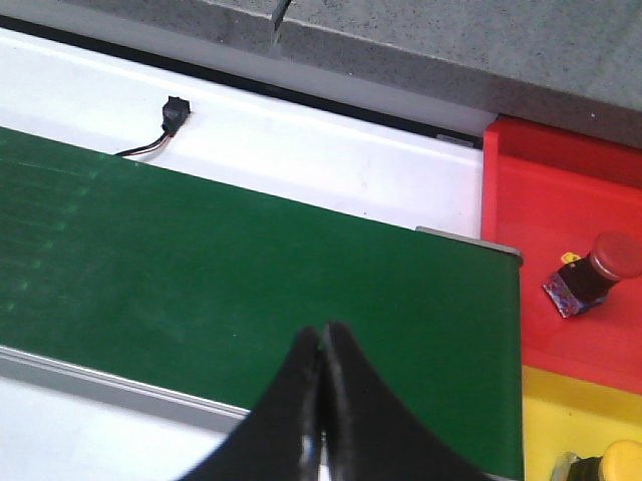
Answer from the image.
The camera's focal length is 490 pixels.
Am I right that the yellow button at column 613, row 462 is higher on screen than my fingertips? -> No.
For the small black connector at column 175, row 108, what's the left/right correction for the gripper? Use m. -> Around 0.141 m left.
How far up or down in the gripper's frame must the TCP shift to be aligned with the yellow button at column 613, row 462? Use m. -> It's 0.145 m down.
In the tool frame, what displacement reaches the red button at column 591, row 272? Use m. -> In the end effector's own frame, reaching the red button at column 591, row 272 takes a move of 0.196 m right, 0.088 m down and 0.236 m forward.
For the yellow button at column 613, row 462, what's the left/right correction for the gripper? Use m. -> Around 0.158 m right.
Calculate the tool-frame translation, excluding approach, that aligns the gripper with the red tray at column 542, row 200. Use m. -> To line the gripper up with the red tray at column 542, row 200 in its own frame, it should move 0.209 m right and 0.071 m down.
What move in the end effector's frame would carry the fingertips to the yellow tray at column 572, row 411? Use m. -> It's 0.179 m right, 0.179 m down and 0.194 m forward.
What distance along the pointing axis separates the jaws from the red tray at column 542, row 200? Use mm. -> The red tray at column 542, row 200 is 359 mm ahead.
